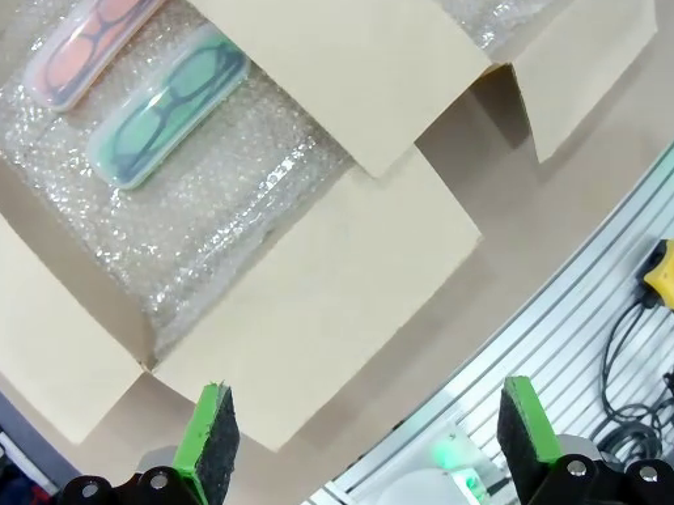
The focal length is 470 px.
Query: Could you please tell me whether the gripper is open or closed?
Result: The gripper is open, with its two fingers spread apart.
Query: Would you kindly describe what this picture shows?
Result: A gripper with green and black fingertips is above an open cardboard box holding two translucent cases with glasses inside on bubble wrap, with a ridged metallic surface and a coiled black cable off to the side.
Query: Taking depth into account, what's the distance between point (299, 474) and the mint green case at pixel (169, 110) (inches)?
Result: about 14.3 in
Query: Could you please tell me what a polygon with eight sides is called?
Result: A polygon with eight sides is called an octagon.
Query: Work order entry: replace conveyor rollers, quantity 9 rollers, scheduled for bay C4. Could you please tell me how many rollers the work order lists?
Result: 9 rollers
